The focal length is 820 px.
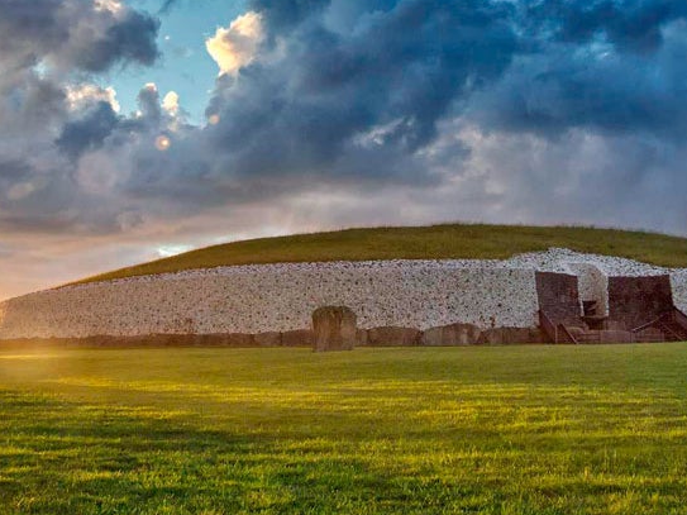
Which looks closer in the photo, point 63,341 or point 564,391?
point 564,391

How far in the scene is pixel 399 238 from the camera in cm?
5759

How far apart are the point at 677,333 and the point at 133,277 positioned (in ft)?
104

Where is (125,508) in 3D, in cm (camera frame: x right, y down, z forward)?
(-171, 197, 642)

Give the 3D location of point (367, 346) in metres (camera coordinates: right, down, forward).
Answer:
(1.06, 3.97, 36.76)

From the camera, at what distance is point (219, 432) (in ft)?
33.0

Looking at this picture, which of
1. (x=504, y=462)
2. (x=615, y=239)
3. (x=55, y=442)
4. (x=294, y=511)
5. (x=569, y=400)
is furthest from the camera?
(x=615, y=239)

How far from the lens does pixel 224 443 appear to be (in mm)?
9218

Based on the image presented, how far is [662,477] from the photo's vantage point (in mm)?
7037

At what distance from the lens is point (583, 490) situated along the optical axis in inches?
263

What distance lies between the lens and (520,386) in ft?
48.3

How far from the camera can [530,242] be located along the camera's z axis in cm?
5582

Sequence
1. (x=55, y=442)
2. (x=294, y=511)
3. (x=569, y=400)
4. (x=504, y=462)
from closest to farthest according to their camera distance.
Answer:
(x=294, y=511) < (x=504, y=462) < (x=55, y=442) < (x=569, y=400)

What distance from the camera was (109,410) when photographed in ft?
41.3

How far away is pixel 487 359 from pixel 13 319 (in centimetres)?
4372

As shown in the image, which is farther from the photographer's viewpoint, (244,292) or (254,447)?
(244,292)

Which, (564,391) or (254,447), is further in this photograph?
(564,391)

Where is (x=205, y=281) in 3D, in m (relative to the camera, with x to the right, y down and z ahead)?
(-8.11, 1.41, 47.92)

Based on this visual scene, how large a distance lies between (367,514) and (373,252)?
45.2 metres

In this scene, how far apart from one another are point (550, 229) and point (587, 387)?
2066 inches

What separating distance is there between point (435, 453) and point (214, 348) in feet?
107

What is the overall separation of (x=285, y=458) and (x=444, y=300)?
36021 millimetres

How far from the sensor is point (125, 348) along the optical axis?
143ft
